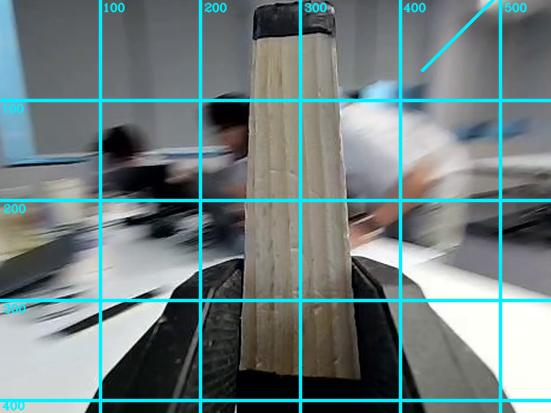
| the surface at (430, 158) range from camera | 106.8 cm |
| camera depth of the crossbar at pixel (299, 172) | 9.8 cm |
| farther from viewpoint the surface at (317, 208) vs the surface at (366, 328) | the surface at (317, 208) |
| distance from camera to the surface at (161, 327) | 6.5 cm |
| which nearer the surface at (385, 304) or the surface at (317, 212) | the surface at (385, 304) |
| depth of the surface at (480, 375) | 5.3 cm |
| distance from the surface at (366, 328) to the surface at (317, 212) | 3.2 cm |
